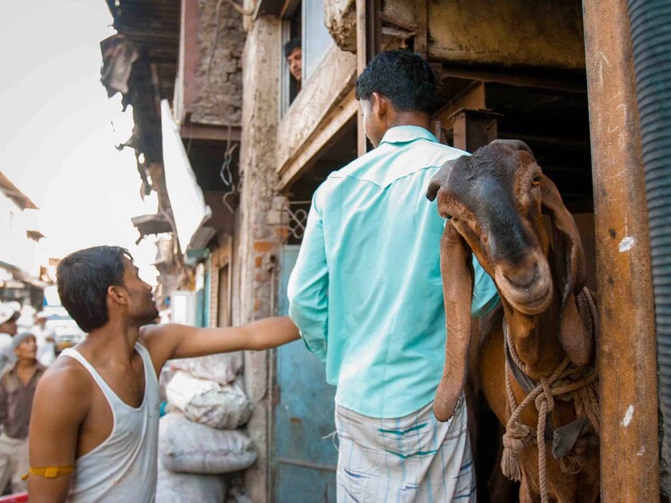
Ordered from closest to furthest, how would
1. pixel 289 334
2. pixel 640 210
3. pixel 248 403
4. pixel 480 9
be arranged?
pixel 640 210, pixel 289 334, pixel 480 9, pixel 248 403

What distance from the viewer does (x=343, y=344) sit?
1.82 meters

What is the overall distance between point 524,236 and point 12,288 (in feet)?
89.9

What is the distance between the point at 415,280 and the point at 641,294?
0.68 meters

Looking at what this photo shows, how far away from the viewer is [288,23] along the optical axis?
21.4 feet

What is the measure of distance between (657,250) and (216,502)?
5113 mm

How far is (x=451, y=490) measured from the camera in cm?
161

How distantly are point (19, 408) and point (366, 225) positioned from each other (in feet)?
17.7

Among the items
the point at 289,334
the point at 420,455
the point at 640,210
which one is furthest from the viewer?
the point at 289,334

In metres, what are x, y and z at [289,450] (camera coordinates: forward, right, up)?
(5.69, -0.49, -2.11)

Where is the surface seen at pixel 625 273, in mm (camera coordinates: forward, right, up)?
(1092, 589, -45)

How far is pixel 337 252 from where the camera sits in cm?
176

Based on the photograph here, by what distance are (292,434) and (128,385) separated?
3.83 metres

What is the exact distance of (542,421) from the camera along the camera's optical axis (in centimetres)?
137

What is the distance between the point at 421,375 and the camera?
1.61 meters

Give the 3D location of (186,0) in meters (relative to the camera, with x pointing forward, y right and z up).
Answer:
(7.28, -2.01, 3.39)

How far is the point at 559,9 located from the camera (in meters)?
3.20

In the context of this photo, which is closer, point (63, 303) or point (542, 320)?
point (542, 320)

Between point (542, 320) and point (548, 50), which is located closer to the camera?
point (542, 320)

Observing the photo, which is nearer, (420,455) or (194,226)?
(420,455)

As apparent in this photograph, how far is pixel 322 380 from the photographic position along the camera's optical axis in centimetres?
572

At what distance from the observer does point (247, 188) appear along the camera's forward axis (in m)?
6.52

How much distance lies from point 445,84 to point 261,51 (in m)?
3.87
